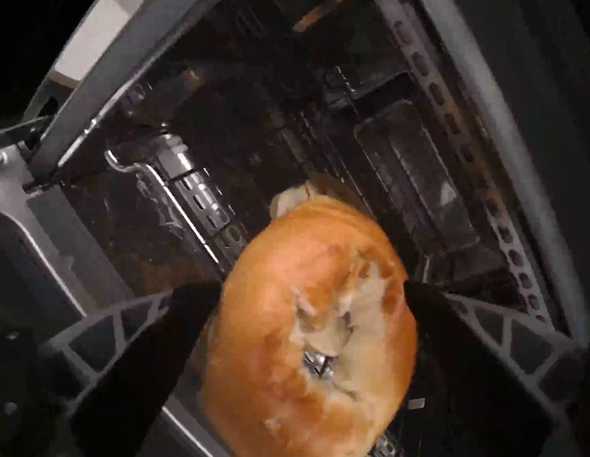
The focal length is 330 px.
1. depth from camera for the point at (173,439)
0.146 m.
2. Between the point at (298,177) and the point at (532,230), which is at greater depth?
The point at (298,177).
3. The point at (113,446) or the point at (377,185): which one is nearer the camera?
The point at (113,446).
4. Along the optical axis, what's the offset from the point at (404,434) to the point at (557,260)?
-0.210 m.
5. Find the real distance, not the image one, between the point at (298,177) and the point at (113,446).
0.281 m.
